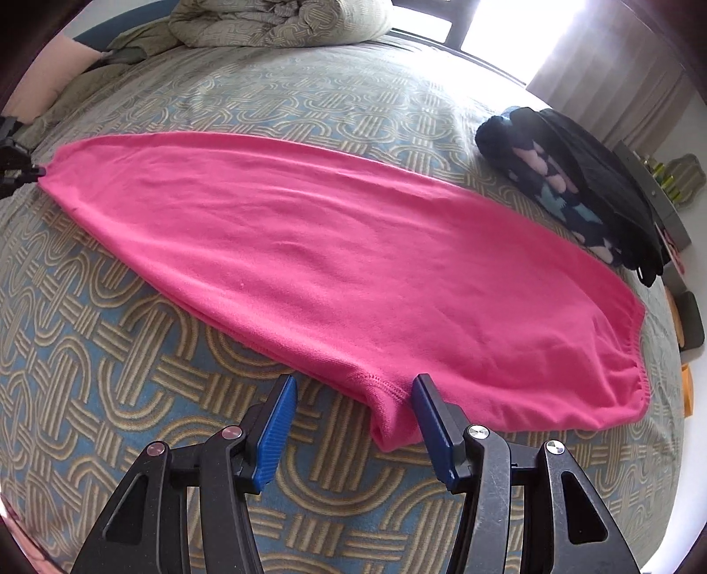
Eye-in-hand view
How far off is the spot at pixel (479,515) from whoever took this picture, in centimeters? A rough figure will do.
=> 4cm
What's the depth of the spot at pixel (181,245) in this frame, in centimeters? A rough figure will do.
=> 15cm
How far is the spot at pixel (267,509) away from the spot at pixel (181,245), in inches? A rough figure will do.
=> 6in
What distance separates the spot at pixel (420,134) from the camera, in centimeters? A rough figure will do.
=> 26cm
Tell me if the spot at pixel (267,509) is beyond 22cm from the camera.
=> no
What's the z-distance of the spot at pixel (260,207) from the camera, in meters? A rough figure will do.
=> 0.17m
